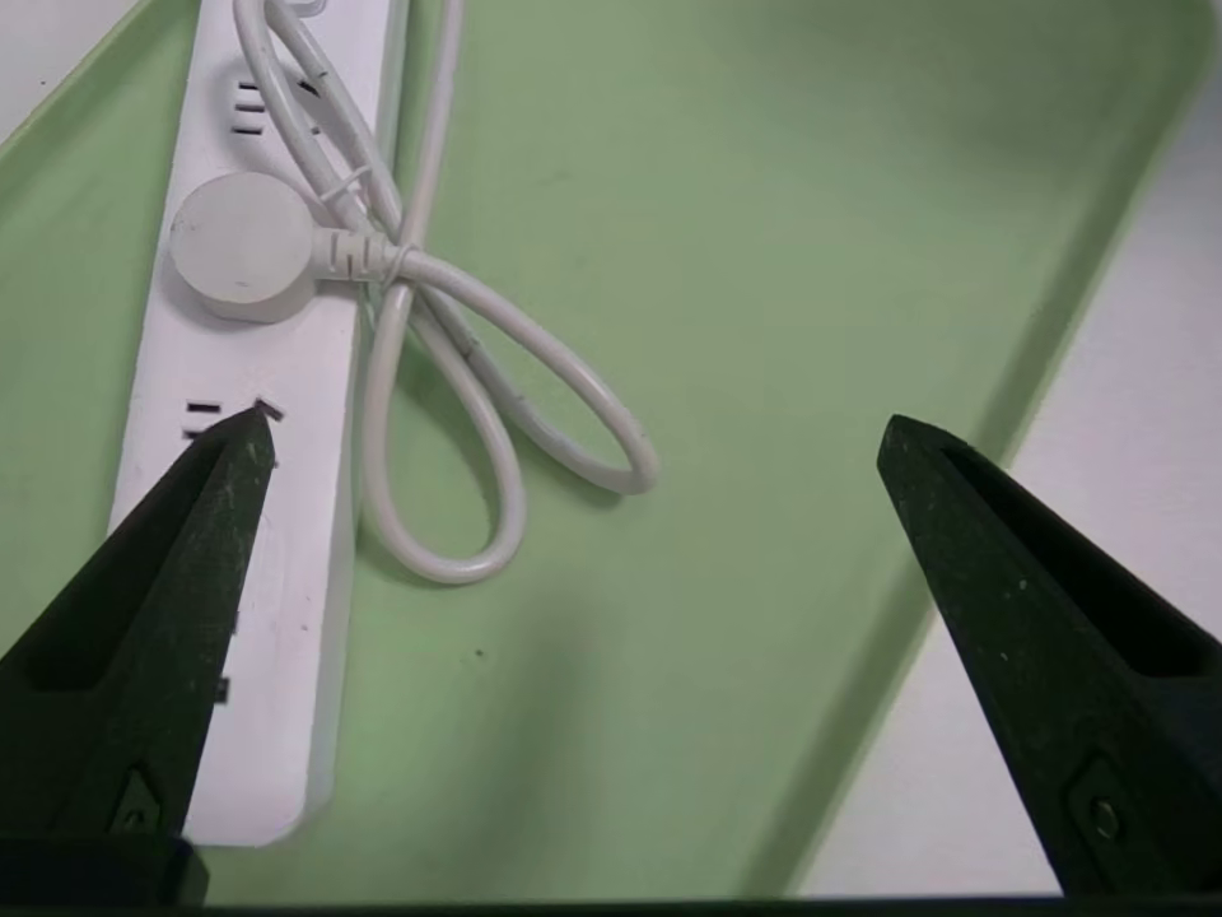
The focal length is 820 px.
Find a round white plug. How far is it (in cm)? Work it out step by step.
Location: (245, 224)
Opposite edges: (242, 172), (242, 320)
Apparent span = 320 - 172 = 148 px
Actual span ~ 3.3 cm
Depth = focal length * actual span / apparent span = 820 * 3.3 / 148 = 18.3 cm
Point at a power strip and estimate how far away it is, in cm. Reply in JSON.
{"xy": [217, 364], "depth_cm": 18.5}
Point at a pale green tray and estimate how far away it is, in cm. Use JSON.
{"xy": [793, 195], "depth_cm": 23.6}
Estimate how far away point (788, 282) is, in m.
0.23
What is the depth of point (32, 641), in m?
0.08
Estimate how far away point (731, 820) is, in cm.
19.2
